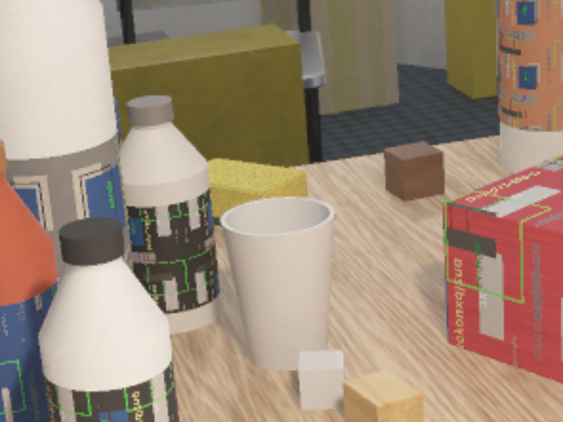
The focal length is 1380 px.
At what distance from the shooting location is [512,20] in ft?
3.795

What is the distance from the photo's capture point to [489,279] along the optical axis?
852 mm

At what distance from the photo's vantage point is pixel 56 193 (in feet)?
2.680

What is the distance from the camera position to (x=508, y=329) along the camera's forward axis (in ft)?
2.795

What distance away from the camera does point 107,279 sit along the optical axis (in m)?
0.633

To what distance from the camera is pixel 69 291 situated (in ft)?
2.084

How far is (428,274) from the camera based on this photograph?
100.5cm

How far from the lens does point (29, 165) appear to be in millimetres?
810
